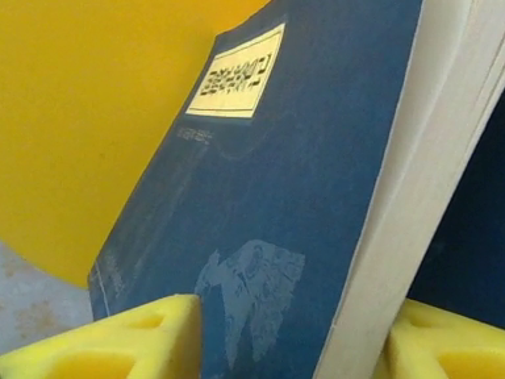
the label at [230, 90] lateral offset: 2 centimetres to the left.
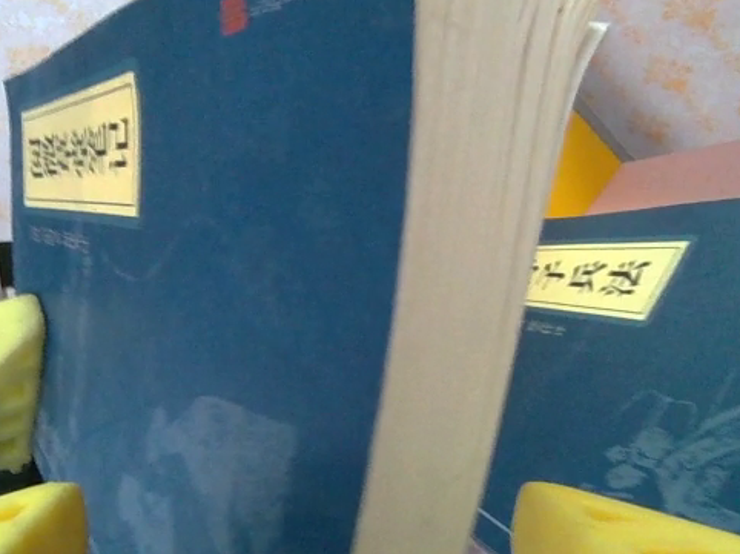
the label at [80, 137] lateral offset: 5 centimetres to the left.
